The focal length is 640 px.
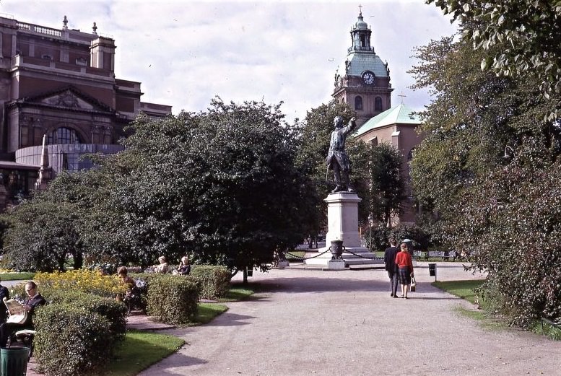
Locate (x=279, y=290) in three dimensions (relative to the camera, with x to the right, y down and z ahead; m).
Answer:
(-0.02, 3.43, 21.31)

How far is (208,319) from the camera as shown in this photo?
14.2 metres

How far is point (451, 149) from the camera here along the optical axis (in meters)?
24.3

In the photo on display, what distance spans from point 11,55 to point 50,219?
51887 mm

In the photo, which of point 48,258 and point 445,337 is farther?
point 48,258

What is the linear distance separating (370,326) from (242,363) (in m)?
4.13

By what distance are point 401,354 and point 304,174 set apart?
1281 cm

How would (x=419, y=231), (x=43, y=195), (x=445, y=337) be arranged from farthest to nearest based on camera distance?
(x=419, y=231) → (x=43, y=195) → (x=445, y=337)

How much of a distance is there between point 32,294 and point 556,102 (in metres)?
14.1

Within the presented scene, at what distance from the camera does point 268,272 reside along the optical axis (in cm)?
2992

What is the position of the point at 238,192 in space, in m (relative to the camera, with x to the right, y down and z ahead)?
(-1.40, 0.15, 21.36)

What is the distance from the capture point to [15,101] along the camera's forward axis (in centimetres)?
7100

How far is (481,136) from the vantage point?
22156 mm

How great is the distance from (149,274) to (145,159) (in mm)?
10737

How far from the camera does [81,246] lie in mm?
30172

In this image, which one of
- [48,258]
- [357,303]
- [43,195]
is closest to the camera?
[357,303]

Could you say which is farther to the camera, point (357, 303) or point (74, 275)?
point (357, 303)

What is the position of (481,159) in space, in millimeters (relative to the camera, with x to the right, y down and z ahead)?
(6893, -992, 21891)

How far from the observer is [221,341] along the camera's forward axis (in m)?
11.6

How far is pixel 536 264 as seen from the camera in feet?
37.8

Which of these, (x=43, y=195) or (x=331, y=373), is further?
(x=43, y=195)

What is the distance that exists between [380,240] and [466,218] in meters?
39.8

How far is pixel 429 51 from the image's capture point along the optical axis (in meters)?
28.5
